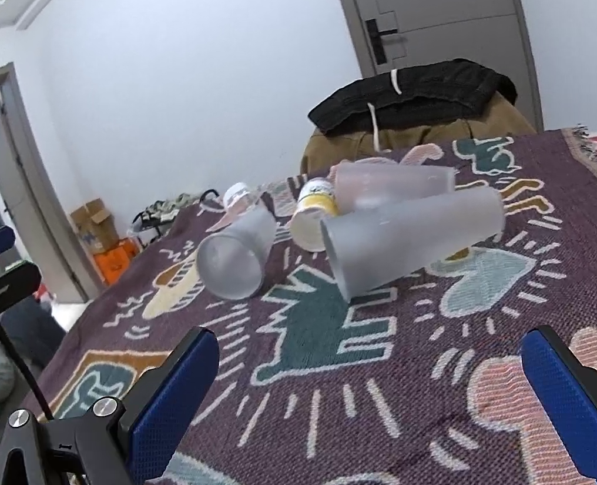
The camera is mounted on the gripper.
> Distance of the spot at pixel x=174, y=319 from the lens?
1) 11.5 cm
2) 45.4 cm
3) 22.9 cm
2
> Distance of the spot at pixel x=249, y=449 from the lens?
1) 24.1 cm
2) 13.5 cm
1
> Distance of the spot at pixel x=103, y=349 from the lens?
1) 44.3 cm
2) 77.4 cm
1
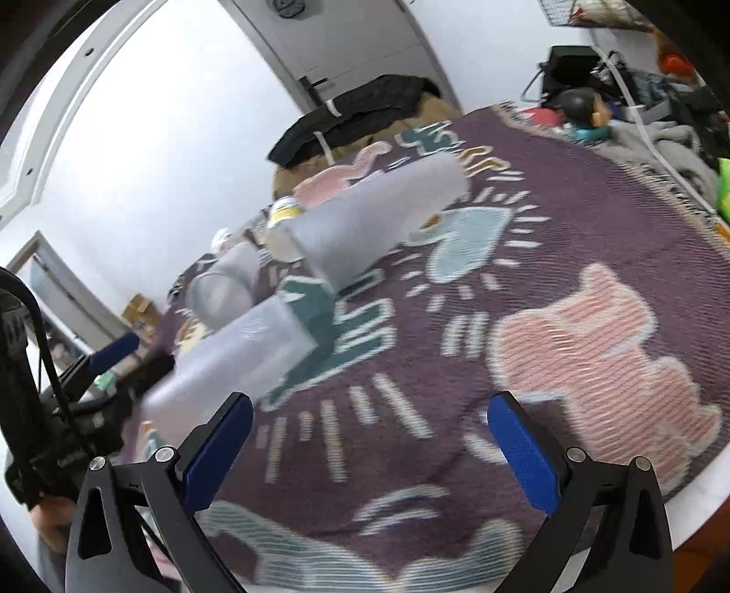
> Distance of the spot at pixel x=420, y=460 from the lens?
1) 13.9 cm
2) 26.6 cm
1
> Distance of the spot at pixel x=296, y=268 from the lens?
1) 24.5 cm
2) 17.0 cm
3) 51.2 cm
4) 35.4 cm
4
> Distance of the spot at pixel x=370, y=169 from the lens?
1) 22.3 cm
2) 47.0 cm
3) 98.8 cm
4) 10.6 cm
2
